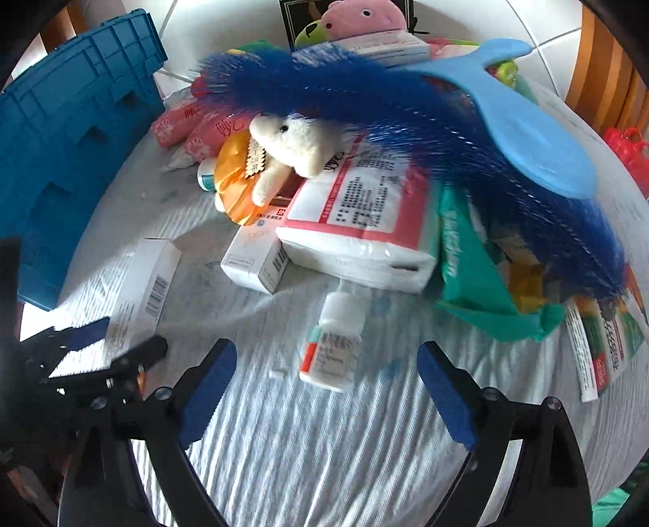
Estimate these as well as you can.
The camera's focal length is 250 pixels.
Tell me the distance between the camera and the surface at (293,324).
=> 21 cm
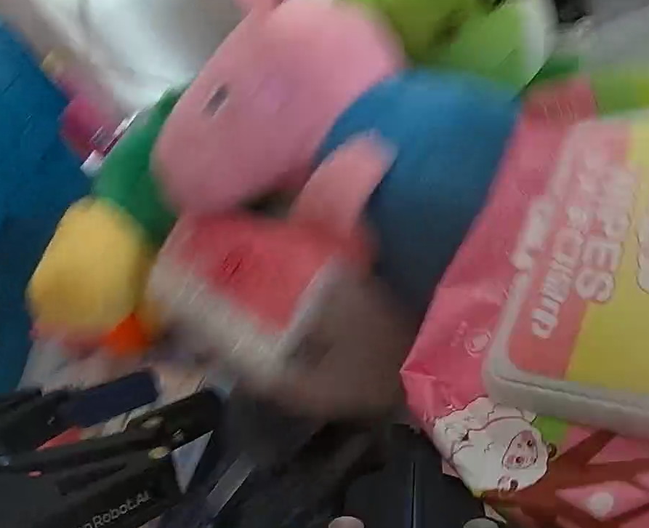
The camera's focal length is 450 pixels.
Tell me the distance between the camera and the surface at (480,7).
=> 19 cm
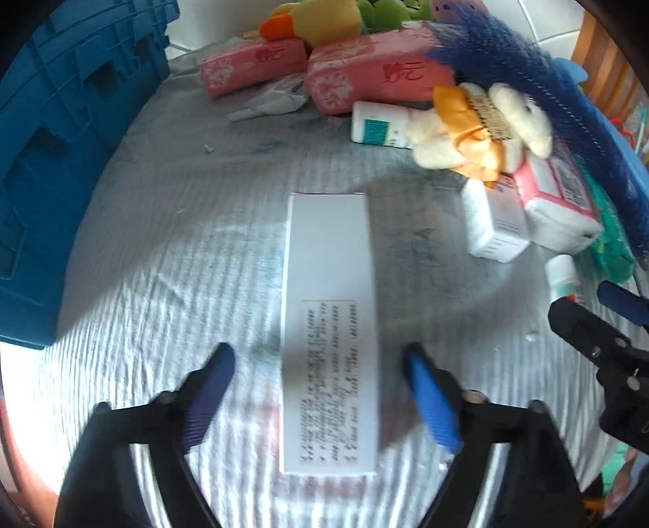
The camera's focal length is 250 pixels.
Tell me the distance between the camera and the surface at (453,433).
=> 6 cm
